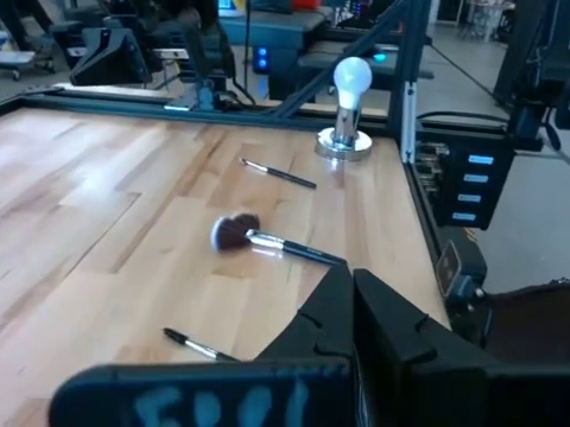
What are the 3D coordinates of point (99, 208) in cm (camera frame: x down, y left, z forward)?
(-0.6, 22.3, 48.5)

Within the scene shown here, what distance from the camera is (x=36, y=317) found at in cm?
33.7

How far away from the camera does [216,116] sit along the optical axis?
74.3 centimetres

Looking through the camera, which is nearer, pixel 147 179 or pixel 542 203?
pixel 147 179

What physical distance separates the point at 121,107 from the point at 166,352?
59.7cm

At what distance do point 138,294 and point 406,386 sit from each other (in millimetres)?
340

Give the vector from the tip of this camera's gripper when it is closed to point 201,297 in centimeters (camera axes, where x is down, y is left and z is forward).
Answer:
(5.6, 9.5, 24.9)

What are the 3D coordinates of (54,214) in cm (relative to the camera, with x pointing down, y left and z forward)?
(0.1, 26.8, 47.2)

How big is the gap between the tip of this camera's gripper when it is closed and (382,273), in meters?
0.294

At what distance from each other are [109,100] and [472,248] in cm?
74.5

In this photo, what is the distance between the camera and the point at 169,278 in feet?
1.243

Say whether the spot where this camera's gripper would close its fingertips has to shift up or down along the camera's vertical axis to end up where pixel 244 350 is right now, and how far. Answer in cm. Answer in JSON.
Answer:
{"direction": "down", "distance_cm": 8.8}

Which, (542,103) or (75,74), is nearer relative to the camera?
(75,74)

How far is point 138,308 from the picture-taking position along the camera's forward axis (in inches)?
13.55

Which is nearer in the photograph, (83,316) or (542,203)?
(83,316)

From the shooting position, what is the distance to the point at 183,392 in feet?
0.121

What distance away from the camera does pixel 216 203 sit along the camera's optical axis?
0.499 meters

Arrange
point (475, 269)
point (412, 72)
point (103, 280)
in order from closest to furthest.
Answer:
point (475, 269), point (103, 280), point (412, 72)

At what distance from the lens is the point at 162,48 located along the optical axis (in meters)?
0.450

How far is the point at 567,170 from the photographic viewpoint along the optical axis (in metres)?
2.507

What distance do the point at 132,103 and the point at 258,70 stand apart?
375 mm

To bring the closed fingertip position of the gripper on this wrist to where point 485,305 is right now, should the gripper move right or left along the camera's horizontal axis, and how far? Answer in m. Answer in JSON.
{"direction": "right", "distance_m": 0.155}

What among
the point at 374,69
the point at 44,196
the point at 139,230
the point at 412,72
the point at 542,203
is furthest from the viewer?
the point at 542,203

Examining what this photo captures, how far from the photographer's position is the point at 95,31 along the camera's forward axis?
1.435ft

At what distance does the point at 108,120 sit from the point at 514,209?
2.081m

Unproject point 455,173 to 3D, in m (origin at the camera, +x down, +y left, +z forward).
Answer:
(-0.078, -0.334, 0.726)

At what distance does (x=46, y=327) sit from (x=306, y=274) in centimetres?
22.5
